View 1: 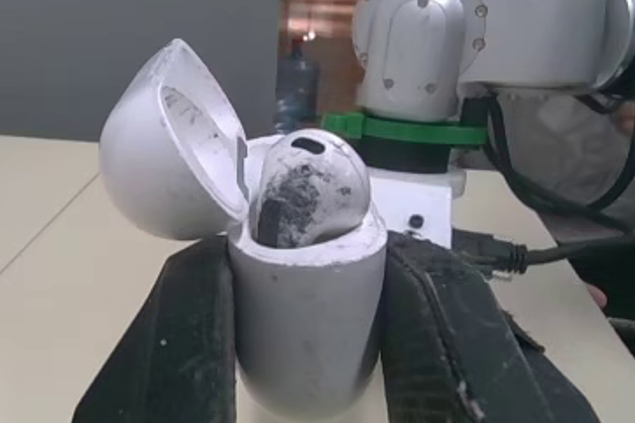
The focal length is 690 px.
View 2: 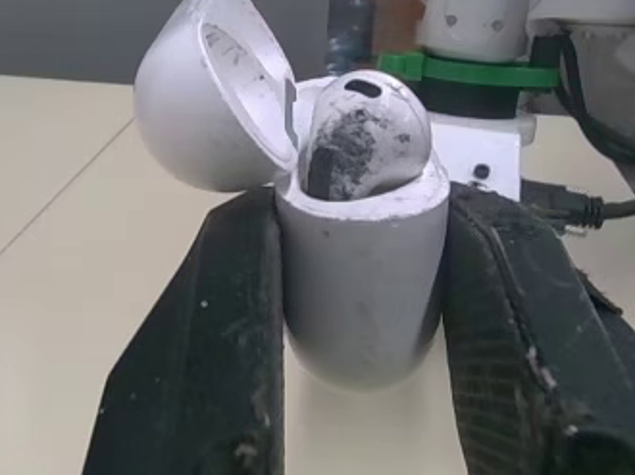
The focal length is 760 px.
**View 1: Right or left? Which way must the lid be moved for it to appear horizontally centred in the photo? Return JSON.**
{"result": "right"}

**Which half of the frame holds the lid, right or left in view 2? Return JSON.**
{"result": "left"}

